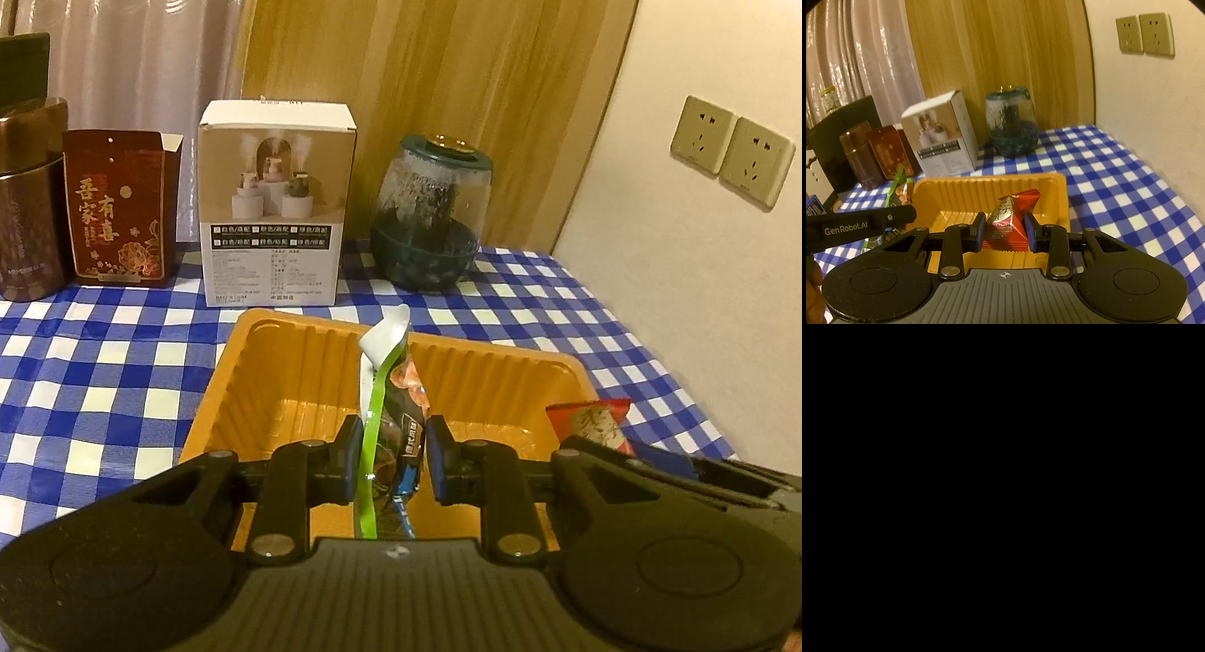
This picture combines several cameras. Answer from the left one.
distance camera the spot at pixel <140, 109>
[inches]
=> 38.5in
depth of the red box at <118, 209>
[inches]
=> 12.6in
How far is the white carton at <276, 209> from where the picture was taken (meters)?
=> 0.346m
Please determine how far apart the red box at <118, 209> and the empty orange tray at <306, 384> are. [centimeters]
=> 24.8cm
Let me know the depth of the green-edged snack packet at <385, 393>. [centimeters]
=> 15.2cm
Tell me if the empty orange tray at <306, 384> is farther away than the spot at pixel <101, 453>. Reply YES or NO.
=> YES
